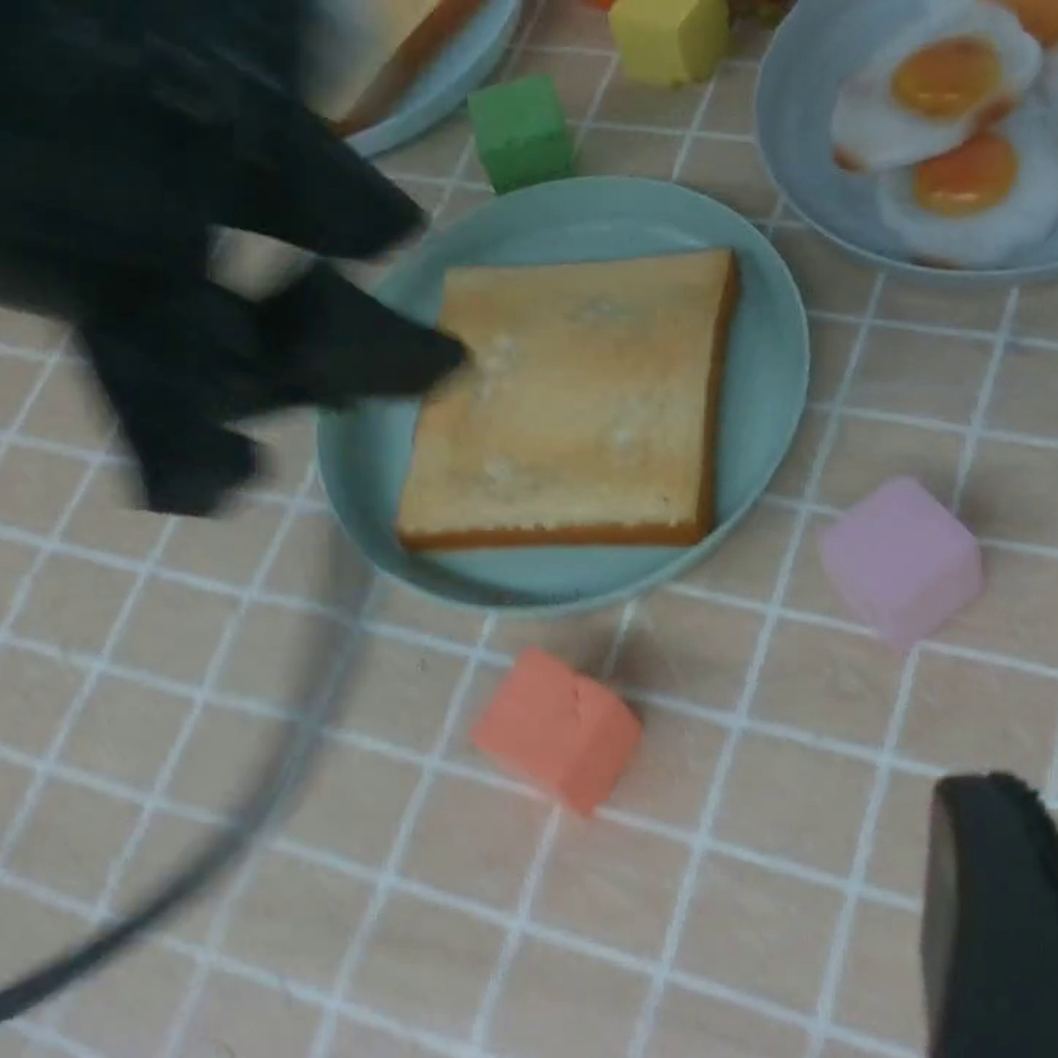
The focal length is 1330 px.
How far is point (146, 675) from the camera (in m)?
0.492
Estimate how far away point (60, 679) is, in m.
0.500
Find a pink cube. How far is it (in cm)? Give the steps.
Location: (902, 559)
Edge pixels: (855, 504), (948, 619)
Size in the image = sqrt((948 - 855)**2 + (619 - 504)**2) = 148 px
True size ~ 4.6 cm
Distance from the camera = focal length * true size / size in the image = 1330 * 4.6 / 148 = 41.3 cm
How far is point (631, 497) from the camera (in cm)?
45.1
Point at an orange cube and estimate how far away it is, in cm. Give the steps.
Location: (556, 729)
Edge pixels: (495, 690), (623, 770)
Size in the image = sqrt((623 - 495)**2 + (770 - 690)**2) = 151 px
True size ~ 4.8 cm
Distance from the camera = focal length * true size / size in the image = 1330 * 4.8 / 151 = 42.3 cm
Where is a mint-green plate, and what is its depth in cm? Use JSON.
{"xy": [770, 385], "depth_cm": 47.2}
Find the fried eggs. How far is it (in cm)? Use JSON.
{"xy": [963, 134], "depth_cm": 49.0}
